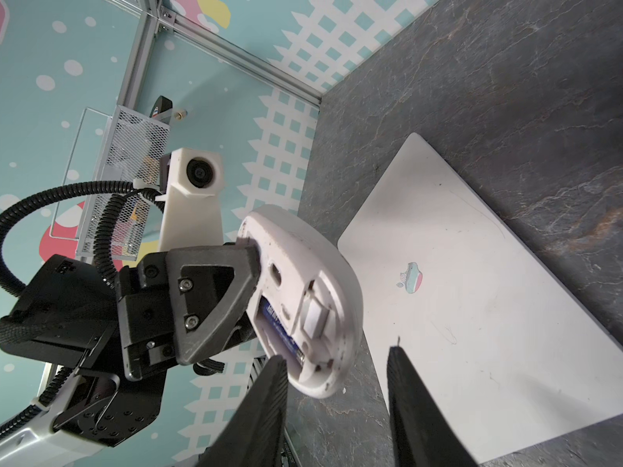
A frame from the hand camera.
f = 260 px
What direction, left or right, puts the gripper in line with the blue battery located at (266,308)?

Left

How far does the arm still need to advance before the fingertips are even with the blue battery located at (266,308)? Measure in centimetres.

4.1 cm

